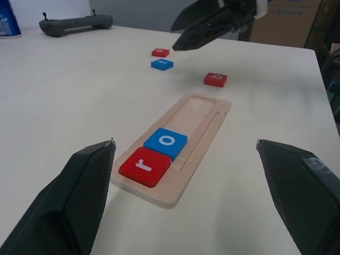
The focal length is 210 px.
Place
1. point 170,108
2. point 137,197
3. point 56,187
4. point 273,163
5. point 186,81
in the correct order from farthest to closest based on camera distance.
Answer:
point 186,81 > point 170,108 > point 137,197 > point 273,163 > point 56,187

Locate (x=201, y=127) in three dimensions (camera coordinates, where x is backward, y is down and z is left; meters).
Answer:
(-0.219, 0.002, -0.032)

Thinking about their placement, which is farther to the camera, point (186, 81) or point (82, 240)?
point (186, 81)

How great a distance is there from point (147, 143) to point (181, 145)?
0.101ft

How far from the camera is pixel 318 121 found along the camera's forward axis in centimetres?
24.7

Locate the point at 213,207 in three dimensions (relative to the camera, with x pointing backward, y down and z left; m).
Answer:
(-0.145, 0.058, -0.029)

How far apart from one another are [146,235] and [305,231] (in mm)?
88

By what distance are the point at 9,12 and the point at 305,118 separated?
71.9 cm

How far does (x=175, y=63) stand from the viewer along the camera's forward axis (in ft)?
1.344

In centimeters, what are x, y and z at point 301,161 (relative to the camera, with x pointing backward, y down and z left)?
(-7.2, 1.3, -4.5)

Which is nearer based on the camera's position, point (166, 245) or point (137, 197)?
point (166, 245)

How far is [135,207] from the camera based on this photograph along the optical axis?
0.461 feet

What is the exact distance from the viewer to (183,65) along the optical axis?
0.402m

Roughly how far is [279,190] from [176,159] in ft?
0.320

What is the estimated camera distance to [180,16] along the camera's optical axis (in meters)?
0.290

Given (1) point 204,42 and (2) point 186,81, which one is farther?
(2) point 186,81

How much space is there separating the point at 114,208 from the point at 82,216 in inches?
3.09

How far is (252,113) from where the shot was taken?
0.257 metres

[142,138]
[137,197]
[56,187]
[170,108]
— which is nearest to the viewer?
[56,187]

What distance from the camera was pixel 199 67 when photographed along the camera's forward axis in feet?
1.299

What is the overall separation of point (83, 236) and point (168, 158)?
0.106 m

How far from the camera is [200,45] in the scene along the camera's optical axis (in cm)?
26.6

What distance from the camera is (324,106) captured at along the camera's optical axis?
28.0 centimetres
